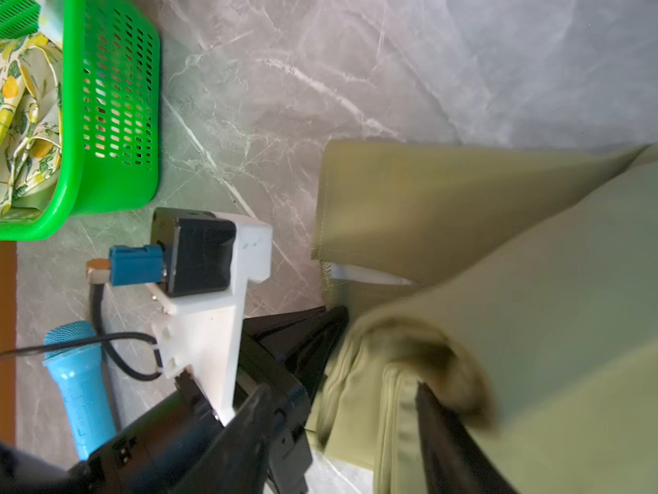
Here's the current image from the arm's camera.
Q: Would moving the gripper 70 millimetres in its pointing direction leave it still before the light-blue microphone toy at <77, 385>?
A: Yes
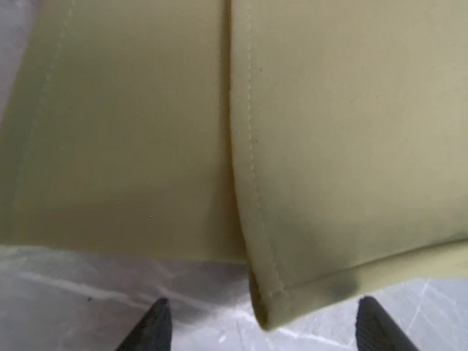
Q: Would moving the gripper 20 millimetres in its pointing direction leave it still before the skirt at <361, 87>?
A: Yes
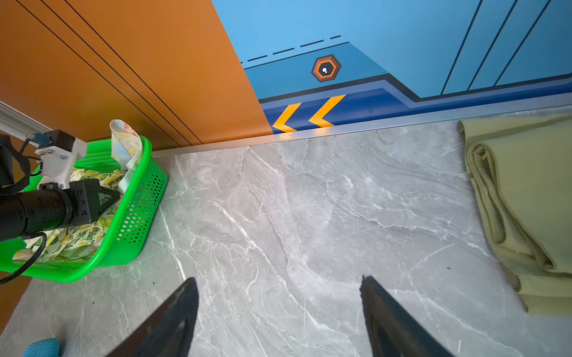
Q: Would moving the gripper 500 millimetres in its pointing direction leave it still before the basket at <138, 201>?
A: No
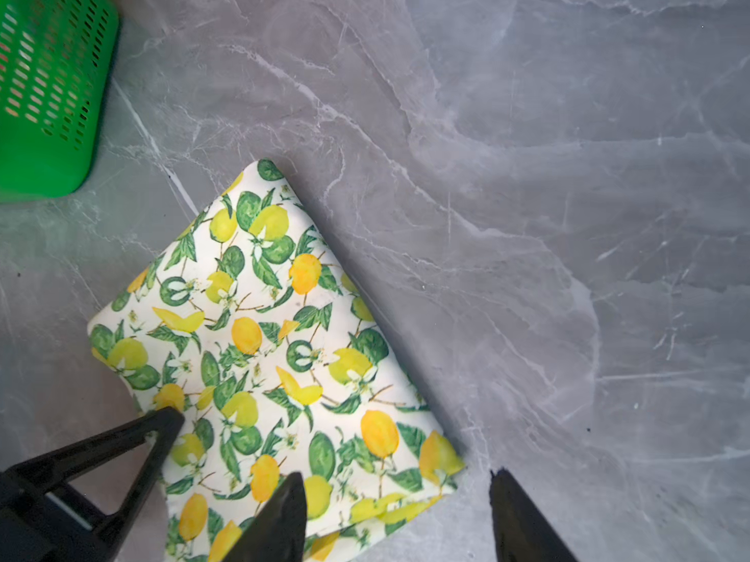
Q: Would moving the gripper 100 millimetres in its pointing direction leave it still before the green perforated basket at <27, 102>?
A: Yes
